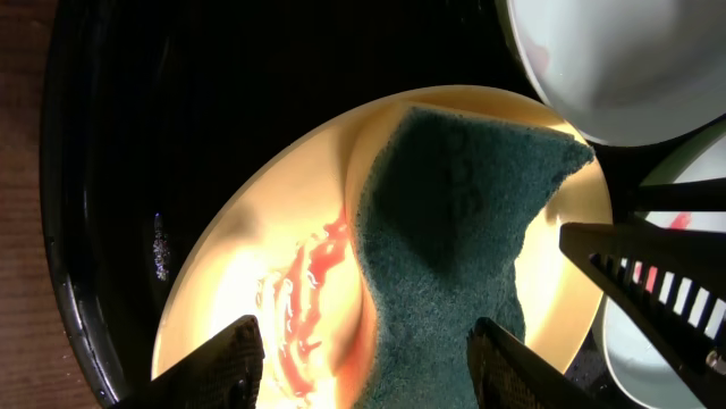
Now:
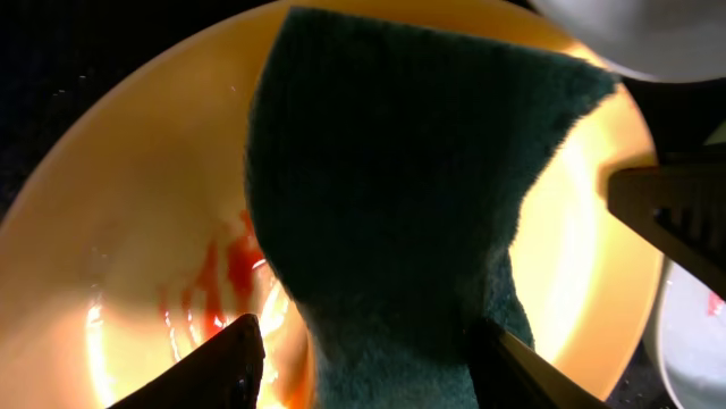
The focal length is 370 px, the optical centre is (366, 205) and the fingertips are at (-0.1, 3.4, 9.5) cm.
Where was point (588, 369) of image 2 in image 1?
[554, 349]
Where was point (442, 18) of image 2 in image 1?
[486, 107]
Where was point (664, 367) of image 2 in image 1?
[606, 351]
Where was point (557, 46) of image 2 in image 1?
[553, 124]
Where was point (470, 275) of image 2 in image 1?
[493, 276]
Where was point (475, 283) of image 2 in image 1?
[496, 282]
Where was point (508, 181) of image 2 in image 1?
[523, 214]
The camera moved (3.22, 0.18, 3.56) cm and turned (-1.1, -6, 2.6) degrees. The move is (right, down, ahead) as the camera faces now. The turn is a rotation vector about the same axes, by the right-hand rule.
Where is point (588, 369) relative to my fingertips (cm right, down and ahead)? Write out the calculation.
Same point in image 1: (554, 349)
Lens distortion: small
With the camera's turn undone = (554, 349) rotated by (1.1, 6, -2.6) degrees = (611, 340)
Parallax in y = 340 - 369 = -29 px
Pixels from centre = 340 - 205 = 135 px
Depth = (focal length × move down - pixels from centre × move ahead) / parallax = (370 × 0.18 - 135 × 3.56) / (-29) = (66.6 - 480.6) / (-29) = -414 / (-29) = 14.3 cm
Right of the camera = (x - centre x) × depth / focal length = (588 - 366) × 14.3 / 370 = 8.6 cm
Down from the camera = (y - centre y) × depth / focal length = (369 - 205) × 14.3 / 370 = 6.3 cm
Offset = (right, down, depth) - fingertips = (8.6, 6.3, 14.3) - (-0.1, 3.4, 9.5) = (8.7, 2.9, 4.8) cm
Between the fingers? no
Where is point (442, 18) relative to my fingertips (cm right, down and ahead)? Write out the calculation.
Same point in image 1: (486, 107)
Lens distortion: small
With the camera's turn undone = (486, 107) rotated by (1.1, 6, -2.6) degrees = (526, 89)
Parallax in x = 526 - 442 = 84 px
Pixels from centre = 526 - 366 = 160 px
Depth = (focal length × move right - pixels from centre × move ahead) / parallax = (370 × 3.22 - 160 × 3.56) / 84 = (1191.4 - 569.6) / 84 = 621.8 / 84 = 7.4 cm
Right of the camera = (x - centre x) × depth / focal length = (442 - 366) × 7.4 / 370 = 1.5 cm
Down from the camera = (y - centre y) × depth / focal length = (18 - 205) × 7.4 / 370 = -3.7 cm
Offset = (right, down, depth) - fingertips = (1.5, -3.7, 7.4) - (-0.1, 3.4, 9.5) = (1.6, -7.1, -2.1) cm
Between the fingers? no
